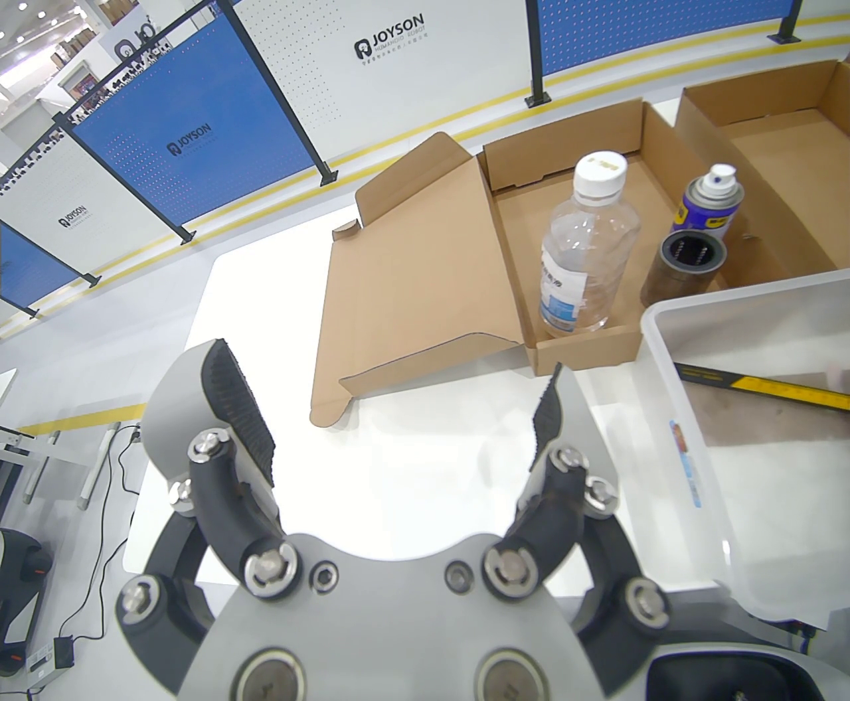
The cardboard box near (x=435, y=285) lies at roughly 38 cm from the camera.
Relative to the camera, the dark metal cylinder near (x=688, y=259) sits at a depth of 27 cm.
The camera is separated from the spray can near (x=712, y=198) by 25 cm.
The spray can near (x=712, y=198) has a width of 4 cm.
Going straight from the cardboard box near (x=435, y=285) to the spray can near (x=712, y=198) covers 26 cm.
